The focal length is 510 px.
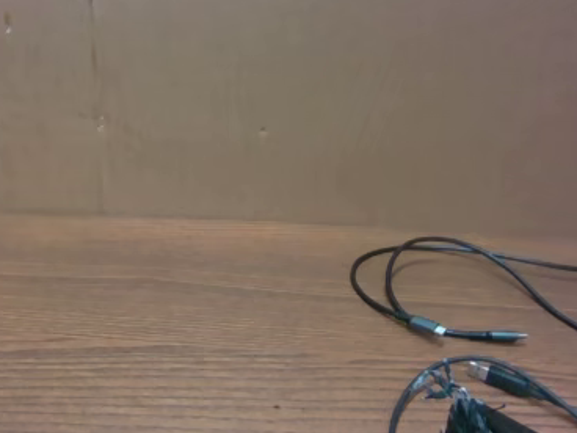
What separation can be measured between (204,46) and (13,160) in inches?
10.85

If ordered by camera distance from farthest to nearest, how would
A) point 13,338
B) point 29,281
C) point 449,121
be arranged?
1. point 449,121
2. point 29,281
3. point 13,338

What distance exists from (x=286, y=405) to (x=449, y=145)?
15.37 inches

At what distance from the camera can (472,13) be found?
0.572 metres

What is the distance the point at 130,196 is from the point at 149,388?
1.055 ft

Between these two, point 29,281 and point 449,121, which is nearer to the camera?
point 29,281

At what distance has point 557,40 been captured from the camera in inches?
23.24

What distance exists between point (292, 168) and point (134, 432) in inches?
14.97

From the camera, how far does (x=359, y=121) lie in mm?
606

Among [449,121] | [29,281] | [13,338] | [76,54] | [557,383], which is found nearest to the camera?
[13,338]

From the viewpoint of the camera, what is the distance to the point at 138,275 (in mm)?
493

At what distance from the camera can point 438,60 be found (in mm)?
587

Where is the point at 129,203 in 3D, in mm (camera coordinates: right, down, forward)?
(-201, -17, 621)

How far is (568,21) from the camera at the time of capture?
584mm

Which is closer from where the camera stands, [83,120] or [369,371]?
[369,371]

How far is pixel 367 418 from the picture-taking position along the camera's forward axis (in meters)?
0.350

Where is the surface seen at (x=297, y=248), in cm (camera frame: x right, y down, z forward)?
(0.7, 3.6, 58.0)

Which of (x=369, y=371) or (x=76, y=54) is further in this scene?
(x=76, y=54)

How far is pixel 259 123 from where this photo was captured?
1.960 feet

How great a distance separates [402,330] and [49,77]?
1.519 feet

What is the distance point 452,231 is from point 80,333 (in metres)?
0.463

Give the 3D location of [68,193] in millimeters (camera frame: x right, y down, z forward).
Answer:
(-278, -29, 609)

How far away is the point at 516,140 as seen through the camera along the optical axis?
62.9 cm
